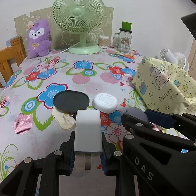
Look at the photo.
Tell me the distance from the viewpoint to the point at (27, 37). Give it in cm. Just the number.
38.0
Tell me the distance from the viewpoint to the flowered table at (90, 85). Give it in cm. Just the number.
27.1
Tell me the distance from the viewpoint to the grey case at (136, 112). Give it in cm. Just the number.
14.5
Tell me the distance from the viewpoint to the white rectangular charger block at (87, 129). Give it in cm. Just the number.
9.0
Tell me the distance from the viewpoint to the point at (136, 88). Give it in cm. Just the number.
26.5
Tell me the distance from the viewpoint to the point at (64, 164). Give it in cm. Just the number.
6.1
